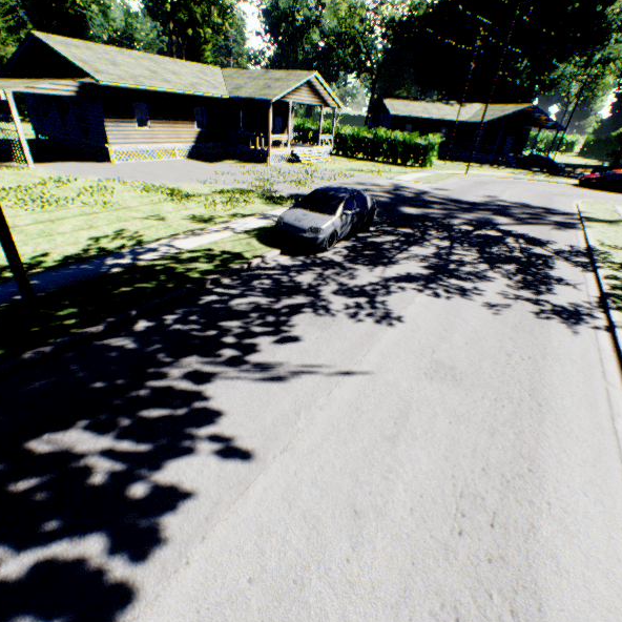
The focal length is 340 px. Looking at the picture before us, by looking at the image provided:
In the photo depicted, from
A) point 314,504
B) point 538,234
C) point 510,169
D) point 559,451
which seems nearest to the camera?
point 314,504

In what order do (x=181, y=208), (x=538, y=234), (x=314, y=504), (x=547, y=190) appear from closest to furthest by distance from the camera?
1. (x=314, y=504)
2. (x=181, y=208)
3. (x=538, y=234)
4. (x=547, y=190)

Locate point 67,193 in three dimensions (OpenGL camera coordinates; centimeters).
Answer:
(-1076, 518, -1471)

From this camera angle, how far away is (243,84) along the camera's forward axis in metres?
27.6

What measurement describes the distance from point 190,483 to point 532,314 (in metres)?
8.70

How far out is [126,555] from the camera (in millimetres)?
3324

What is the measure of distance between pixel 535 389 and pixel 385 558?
4.36 meters

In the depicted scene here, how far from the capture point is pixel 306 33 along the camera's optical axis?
68036 millimetres

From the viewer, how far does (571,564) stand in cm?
368

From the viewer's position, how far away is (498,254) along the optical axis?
1255 cm

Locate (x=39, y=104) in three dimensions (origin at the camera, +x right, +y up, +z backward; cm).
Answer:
(-1945, 1477, -2383)

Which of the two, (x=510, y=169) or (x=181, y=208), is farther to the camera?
(x=510, y=169)

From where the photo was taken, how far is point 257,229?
40.5 ft

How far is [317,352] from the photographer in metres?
6.48

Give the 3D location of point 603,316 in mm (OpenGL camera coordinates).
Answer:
(7649, -155, -8946)

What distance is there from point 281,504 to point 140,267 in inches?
285

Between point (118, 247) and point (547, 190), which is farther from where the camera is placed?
point (547, 190)

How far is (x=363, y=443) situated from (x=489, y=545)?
1757mm

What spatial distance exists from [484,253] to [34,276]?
45.4 ft

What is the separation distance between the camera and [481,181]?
29.3 meters

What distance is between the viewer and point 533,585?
347 centimetres

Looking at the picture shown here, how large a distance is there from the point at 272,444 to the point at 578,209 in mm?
25111

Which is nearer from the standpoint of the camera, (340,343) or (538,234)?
(340,343)
